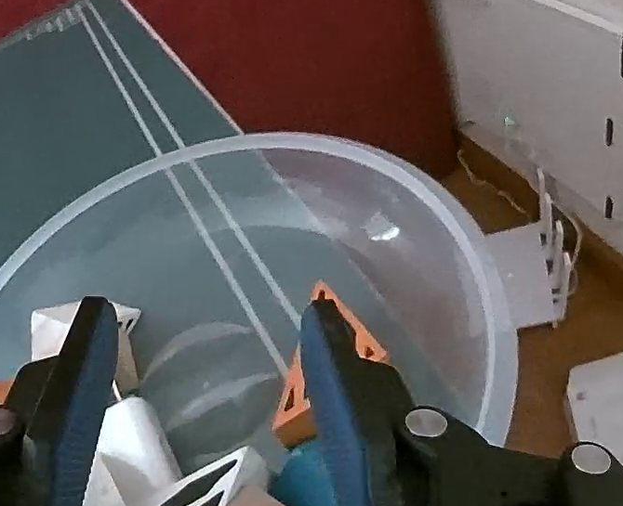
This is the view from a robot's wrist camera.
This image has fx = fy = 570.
**Let me know the depth of the leaning white panel at column 547, row 91.
A) 140 centimeters
B) 88 centimeters
C) 56 centimeters**
B

**Tell me the distance from the viewpoint to point column 407, row 84.
A) 343 centimeters
B) 108 centimeters
C) 193 centimeters
D) 609 centimeters**
B

**What's the depth of point column 439, row 395 in this frame?
A) 21 centimeters
B) 12 centimeters**
A

